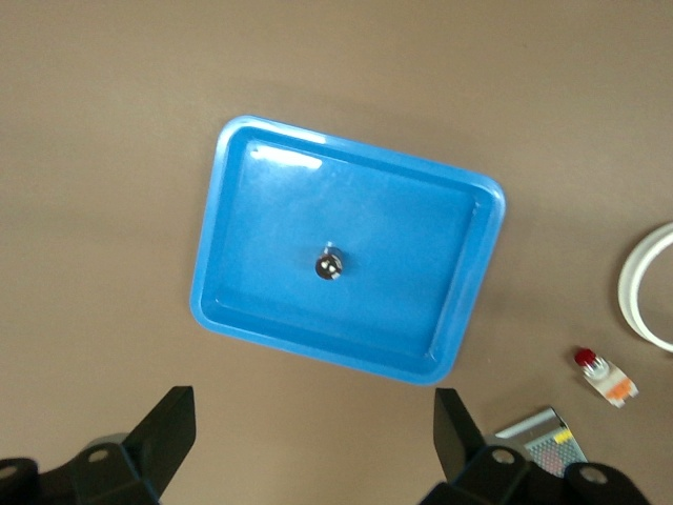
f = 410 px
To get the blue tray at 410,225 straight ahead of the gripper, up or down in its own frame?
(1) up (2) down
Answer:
1
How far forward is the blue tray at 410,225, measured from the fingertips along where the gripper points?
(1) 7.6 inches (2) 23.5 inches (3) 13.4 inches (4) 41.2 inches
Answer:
3
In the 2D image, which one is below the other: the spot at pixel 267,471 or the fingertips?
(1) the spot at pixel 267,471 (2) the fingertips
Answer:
1
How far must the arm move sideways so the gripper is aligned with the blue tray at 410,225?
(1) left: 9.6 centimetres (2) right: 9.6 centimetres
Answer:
2
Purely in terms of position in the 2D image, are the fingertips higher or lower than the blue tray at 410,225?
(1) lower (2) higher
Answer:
1
